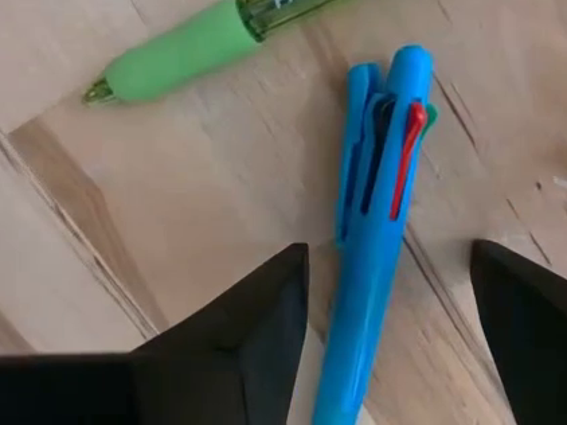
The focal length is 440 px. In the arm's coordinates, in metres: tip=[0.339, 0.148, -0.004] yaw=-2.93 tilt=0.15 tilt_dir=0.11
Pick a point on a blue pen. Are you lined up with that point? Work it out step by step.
Blue pen: pixel (374, 197)
Where the gripper would land: (391, 257)
Error right in the image ≈ -0.004 m
Error up in the image ≈ 0.019 m
Image right, in the arm's axes = (cos(yaw), sin(yaw)) = (cos(-2.93), sin(-2.93)) = (-0.978, -0.210)
Image up, in the arm's axes = (-sin(yaw), cos(yaw)) = (0.210, -0.978)
Move = error right × image right + error up × image up = -0.004 × (-0.978, -0.210) + 0.019 × (0.210, -0.978) = (0.008, -0.018) m
Goal = tip + move = (0.339, 0.148) + (0.008, -0.018) = (0.347, 0.130) m
Length of the move = √(0.008² + (-0.018)²) = 0.01970 m
Lined up (within 0.02 m)? 0.01970 < 0.02, so yes
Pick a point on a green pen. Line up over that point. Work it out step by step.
Green pen: pixel (234, 24)
Where the gripper would land: (391, 257)
Error right in the image ≈ -0.033 m
Error up in the image ≈ 0.055 m
Image right, in the arm's axes = (cos(yaw), sin(yaw)) = (cos(-2.93), sin(-2.93)) = (-0.978, -0.210)
Image up, in the arm's axes = (-sin(yaw), cos(yaw)) = (0.210, -0.978)
Move = error right × image right + error up × image up = -0.033 × (-0.978, -0.210) + 0.055 × (0.210, -0.978) = (0.044, -0.047) m
Goal = tip + move = (0.339, 0.148) + (0.044, -0.047) = (0.383, 0.101) m
Length of the move = √(0.044² + (-0.047)²) = 0.064 m
Lined up before moving (within 0.02 m)? 0.064 ≥ 0.02, so no
